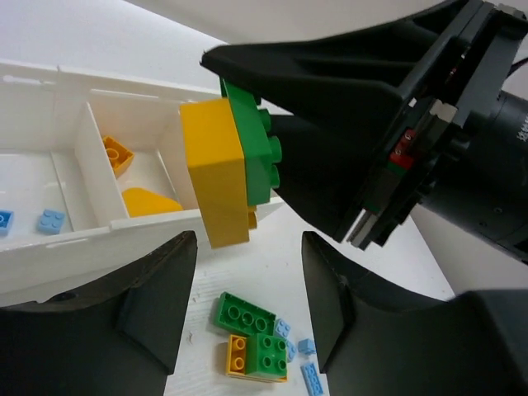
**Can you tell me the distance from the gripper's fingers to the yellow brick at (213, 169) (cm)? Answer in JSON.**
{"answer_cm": 4.9}

